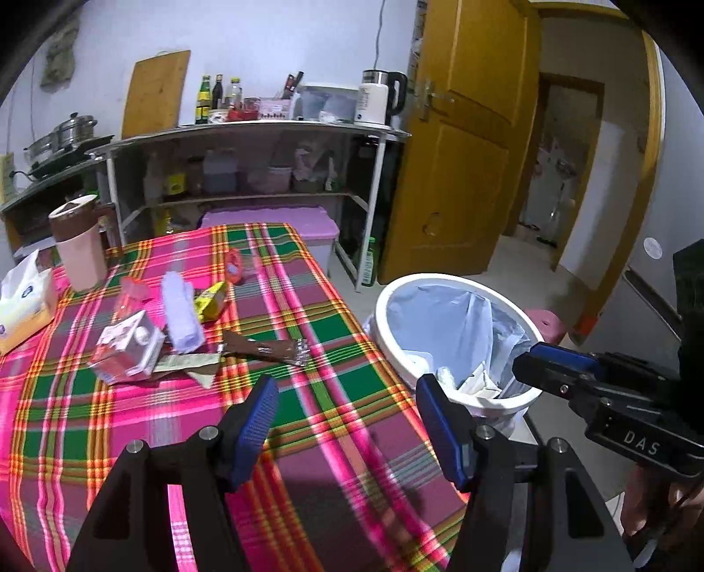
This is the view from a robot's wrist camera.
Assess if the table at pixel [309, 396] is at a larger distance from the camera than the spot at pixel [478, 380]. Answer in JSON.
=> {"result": false}
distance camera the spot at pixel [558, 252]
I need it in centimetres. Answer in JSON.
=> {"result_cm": 195.7}
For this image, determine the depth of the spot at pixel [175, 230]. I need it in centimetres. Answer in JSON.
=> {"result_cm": 105.3}
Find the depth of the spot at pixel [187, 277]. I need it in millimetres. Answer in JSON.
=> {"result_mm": 329}
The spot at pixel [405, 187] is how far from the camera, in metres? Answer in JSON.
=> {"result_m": 1.029}
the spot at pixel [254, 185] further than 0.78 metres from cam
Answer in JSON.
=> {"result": true}
